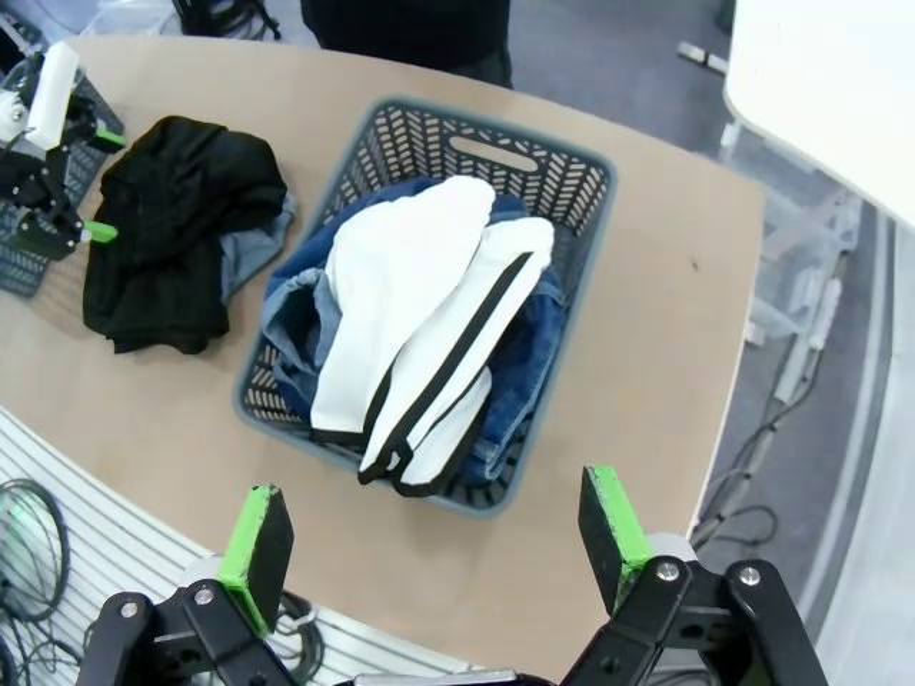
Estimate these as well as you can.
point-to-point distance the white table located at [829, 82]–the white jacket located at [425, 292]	75.9 centimeters
